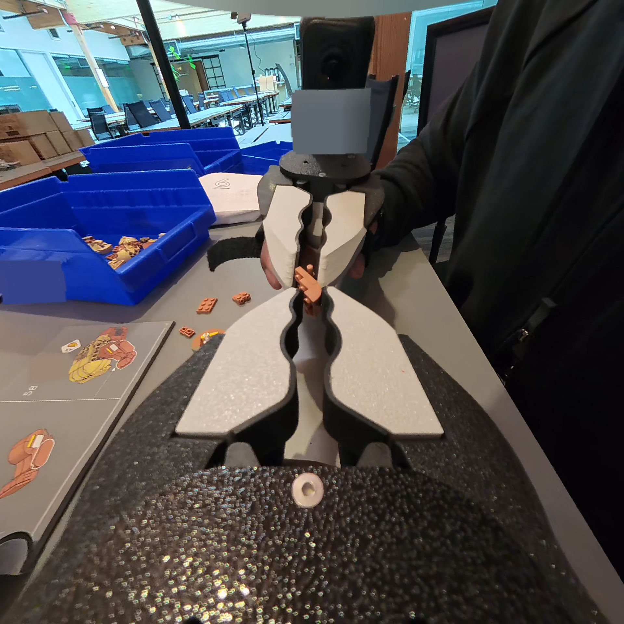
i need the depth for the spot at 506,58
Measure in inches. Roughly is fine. 8 in
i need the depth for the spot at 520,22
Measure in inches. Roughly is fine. 8 in
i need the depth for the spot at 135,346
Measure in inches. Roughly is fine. 10 in
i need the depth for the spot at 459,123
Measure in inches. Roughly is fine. 12 in
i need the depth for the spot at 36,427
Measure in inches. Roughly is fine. 8 in
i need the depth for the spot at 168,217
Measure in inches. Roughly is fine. 17 in
